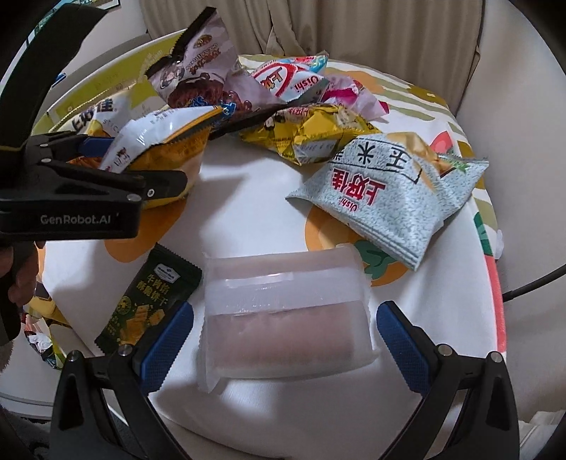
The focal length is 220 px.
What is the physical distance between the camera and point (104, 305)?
12.5 centimetres

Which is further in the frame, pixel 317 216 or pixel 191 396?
pixel 317 216

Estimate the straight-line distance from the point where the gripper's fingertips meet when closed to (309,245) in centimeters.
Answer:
4.3

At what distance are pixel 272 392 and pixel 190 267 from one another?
3.79 inches

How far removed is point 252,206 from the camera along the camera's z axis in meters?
0.168

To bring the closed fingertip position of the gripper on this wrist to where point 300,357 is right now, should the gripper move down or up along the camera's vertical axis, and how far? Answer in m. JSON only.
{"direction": "down", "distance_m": 0.020}

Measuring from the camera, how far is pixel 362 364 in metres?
0.104

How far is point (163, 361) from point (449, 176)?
18.6 centimetres

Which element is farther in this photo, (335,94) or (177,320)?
(335,94)

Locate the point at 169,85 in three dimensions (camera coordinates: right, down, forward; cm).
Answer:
(-9.4, -13.0, 12.7)

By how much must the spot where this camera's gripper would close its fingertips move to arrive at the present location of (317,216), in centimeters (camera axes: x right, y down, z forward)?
(2.5, -5.5, 3.2)

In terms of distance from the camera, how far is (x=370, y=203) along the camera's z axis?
108 millimetres

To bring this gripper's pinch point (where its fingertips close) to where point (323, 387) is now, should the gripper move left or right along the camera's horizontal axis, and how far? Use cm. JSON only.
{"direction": "right", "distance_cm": 2.2}

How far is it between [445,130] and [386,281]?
22.8 centimetres

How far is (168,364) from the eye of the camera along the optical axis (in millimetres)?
75

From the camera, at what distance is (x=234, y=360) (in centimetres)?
9.5

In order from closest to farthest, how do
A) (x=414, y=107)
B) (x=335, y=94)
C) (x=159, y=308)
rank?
(x=159, y=308) → (x=335, y=94) → (x=414, y=107)

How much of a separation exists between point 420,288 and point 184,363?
161 mm

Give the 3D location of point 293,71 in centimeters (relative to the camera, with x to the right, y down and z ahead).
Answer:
(1.0, -15.4, 15.2)

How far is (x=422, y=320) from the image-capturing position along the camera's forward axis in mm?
109

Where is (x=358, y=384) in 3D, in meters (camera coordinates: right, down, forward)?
(0.045, 0.084, 0.101)

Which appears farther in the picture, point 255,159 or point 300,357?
point 255,159

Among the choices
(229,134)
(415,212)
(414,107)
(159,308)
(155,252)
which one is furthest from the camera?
(414,107)

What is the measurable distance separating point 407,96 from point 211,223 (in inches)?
37.43

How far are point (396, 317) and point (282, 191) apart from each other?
0.128 meters

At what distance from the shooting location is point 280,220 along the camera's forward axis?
0.528ft

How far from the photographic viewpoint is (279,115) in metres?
0.157
